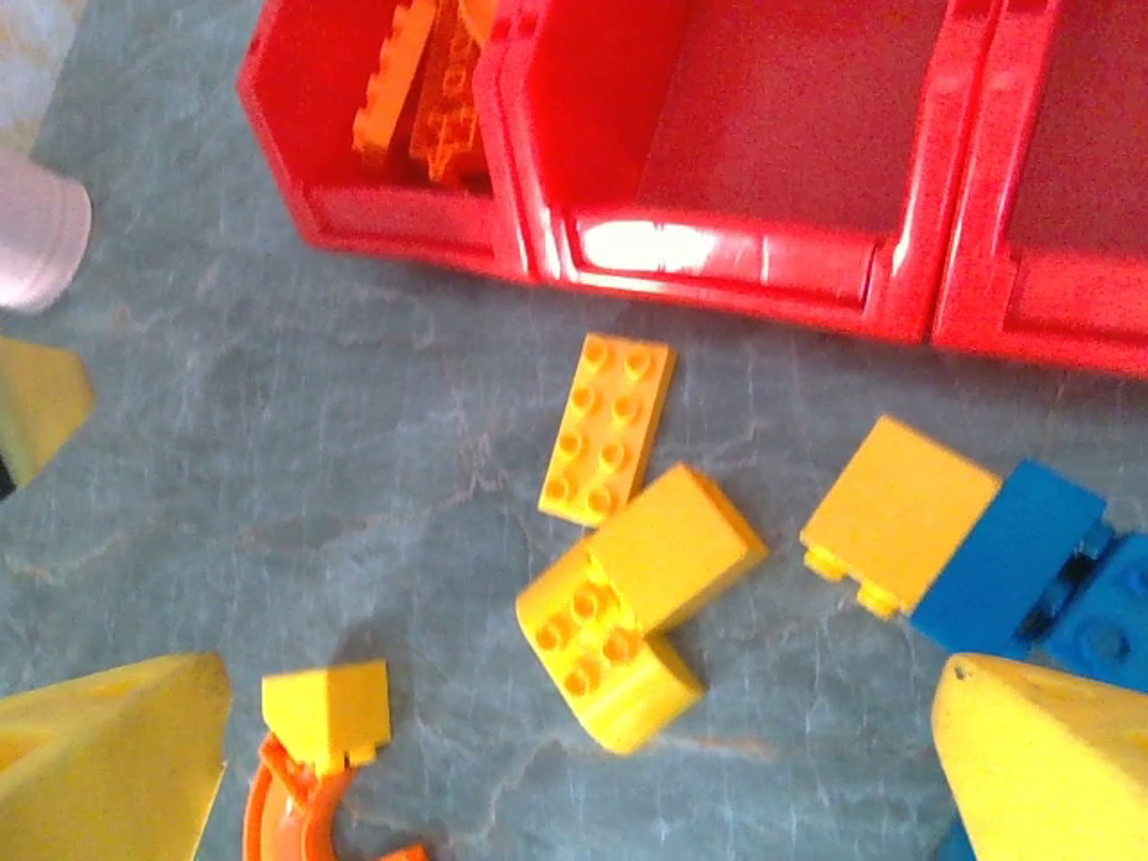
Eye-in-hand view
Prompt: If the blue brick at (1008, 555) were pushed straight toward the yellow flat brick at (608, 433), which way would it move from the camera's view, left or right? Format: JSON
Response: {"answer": "left"}

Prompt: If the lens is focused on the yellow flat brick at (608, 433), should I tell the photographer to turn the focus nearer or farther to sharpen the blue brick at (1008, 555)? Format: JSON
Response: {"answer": "nearer"}

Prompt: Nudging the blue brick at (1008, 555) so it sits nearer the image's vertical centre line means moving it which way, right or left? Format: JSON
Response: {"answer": "left"}

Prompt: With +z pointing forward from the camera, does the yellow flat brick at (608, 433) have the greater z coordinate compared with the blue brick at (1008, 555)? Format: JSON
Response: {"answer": "yes"}

